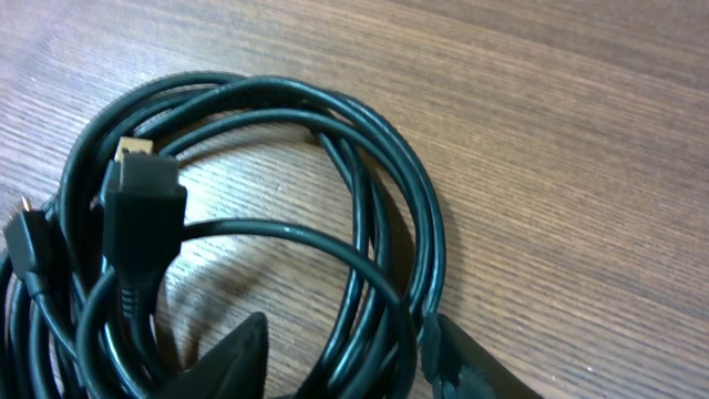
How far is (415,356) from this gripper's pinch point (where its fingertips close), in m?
0.029

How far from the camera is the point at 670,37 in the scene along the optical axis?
0.553 ft

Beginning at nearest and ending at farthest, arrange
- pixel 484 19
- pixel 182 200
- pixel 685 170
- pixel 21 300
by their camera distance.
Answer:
pixel 182 200, pixel 21 300, pixel 685 170, pixel 484 19

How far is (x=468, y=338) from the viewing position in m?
0.077

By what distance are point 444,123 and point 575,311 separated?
0.089 m

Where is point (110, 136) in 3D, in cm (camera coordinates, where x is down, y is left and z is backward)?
(-2.5, 9.6, -14.2)

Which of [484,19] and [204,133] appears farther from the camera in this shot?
[484,19]

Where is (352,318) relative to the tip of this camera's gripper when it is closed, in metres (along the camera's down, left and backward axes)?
(0.006, -0.001, -0.027)

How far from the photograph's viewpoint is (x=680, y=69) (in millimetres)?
162

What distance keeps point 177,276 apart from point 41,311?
0.043 m

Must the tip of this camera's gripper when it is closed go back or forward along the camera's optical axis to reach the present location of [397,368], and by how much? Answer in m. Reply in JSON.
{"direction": "forward", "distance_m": 0.018}

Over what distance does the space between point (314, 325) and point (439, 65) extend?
127 millimetres

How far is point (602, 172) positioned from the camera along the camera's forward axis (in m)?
0.147

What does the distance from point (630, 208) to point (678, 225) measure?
0.058 ft

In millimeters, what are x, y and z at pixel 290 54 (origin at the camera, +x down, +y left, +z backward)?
(-70, 29, -174)

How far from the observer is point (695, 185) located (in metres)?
0.143

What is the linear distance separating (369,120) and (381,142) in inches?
0.40

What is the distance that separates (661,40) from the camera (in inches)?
6.63

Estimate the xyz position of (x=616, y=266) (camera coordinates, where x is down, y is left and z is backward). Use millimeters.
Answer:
(25, -100, -133)

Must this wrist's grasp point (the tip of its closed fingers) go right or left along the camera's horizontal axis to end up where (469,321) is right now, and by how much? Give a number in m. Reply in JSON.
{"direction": "right", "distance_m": 0.043}

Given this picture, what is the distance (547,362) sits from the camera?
0.123 meters

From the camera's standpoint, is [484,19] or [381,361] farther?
[484,19]

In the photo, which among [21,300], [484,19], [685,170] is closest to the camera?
[21,300]

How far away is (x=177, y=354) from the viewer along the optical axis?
129 mm

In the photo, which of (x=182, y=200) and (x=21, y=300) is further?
(x=21, y=300)

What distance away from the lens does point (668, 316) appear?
0.416ft

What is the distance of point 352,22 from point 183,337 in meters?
0.160
